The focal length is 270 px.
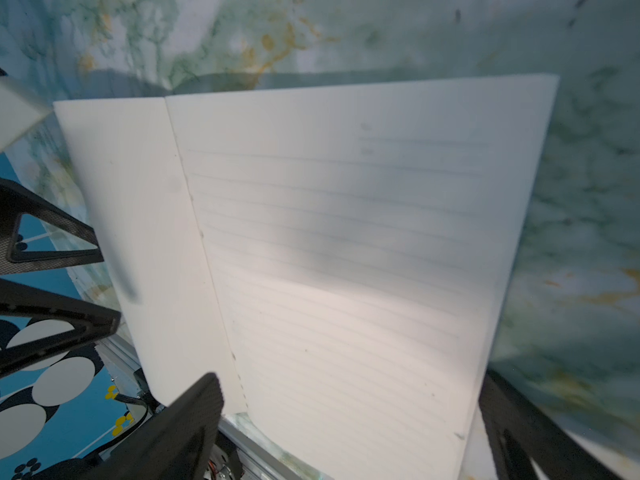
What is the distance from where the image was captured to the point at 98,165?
18.1 cm

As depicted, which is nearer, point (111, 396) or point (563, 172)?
point (563, 172)

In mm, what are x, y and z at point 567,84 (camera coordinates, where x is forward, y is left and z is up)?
(55, -55, 33)

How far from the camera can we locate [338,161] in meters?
0.090

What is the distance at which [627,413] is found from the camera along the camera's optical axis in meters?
0.070

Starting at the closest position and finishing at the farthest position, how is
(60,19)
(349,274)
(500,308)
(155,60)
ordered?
(500,308)
(349,274)
(155,60)
(60,19)

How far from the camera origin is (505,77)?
61 mm

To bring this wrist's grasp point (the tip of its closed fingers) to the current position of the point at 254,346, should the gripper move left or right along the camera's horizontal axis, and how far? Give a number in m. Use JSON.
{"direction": "left", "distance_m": 0.045}

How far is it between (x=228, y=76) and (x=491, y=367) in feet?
0.463

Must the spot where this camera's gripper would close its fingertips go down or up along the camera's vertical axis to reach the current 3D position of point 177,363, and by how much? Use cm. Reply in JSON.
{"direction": "down", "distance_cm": 4.5}

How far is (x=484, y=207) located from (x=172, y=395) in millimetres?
300

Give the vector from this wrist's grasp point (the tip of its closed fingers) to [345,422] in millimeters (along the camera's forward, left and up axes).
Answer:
(46, -6, -40)

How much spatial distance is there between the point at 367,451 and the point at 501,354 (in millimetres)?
95

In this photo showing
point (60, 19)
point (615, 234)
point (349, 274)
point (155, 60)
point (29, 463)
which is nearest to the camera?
point (615, 234)

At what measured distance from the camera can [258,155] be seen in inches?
4.21

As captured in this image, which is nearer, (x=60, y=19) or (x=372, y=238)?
(x=372, y=238)

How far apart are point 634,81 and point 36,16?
29.1 centimetres

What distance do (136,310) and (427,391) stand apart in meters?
0.233

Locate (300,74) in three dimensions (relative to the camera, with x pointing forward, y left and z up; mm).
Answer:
(92, 6, 53)

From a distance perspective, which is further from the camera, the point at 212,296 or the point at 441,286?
the point at 212,296

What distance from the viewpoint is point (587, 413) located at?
0.076 meters

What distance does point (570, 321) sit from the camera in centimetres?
7.0

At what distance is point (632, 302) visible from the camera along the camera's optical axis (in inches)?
2.40

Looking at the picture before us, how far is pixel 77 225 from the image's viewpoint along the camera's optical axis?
0.752 feet

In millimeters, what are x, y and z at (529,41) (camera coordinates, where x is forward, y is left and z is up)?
(57, -48, 42)

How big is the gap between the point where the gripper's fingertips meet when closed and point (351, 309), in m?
0.028

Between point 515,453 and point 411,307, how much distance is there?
0.153 ft
